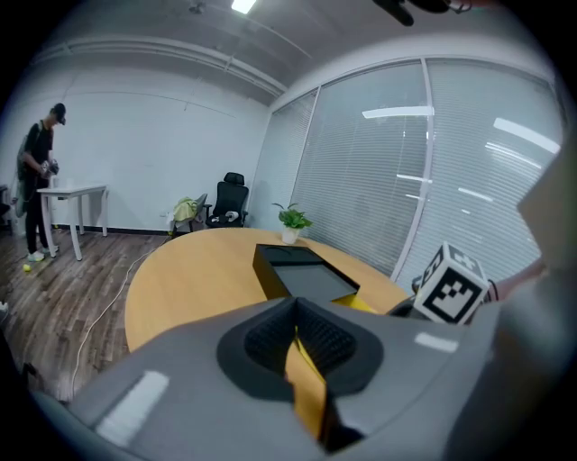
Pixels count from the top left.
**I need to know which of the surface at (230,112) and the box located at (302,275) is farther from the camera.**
Farther: the surface at (230,112)

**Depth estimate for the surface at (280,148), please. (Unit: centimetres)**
That's 161.8cm.

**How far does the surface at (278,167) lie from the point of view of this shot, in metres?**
The camera is 1.628m from the surface at (278,167).

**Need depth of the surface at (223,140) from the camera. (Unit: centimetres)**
The depth is 184.7cm.

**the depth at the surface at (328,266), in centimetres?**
Approximately 40.7cm.

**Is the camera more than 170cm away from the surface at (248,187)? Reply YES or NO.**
YES.

